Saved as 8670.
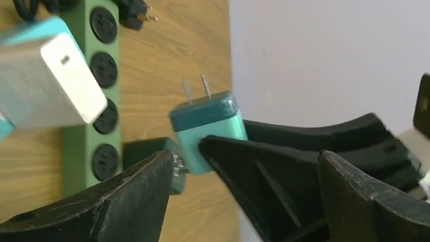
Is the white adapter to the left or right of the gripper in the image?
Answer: Left
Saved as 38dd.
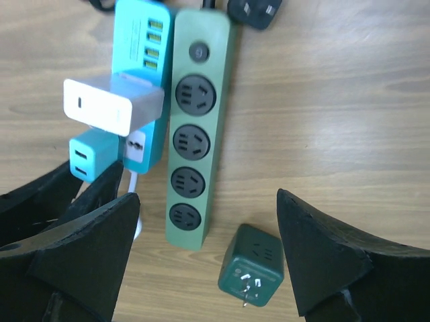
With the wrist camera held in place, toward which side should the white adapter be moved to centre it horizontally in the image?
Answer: Right
